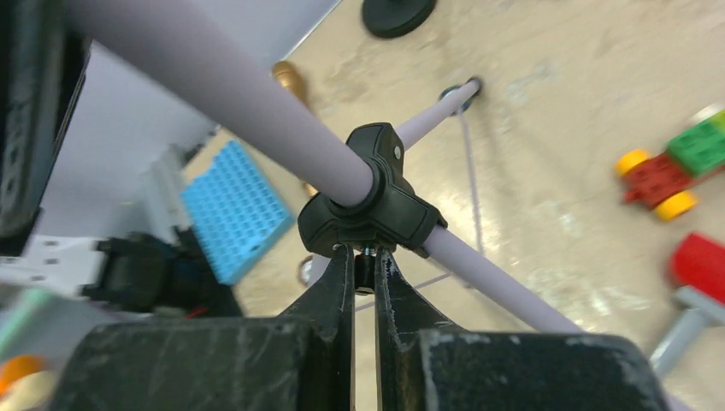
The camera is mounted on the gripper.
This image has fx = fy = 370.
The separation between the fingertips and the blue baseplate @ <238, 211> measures 41.2cm.
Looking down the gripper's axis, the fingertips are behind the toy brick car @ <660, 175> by 13.7cm.
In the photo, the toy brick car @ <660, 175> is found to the right of the gripper.
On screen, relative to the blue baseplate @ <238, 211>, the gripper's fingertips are lower.
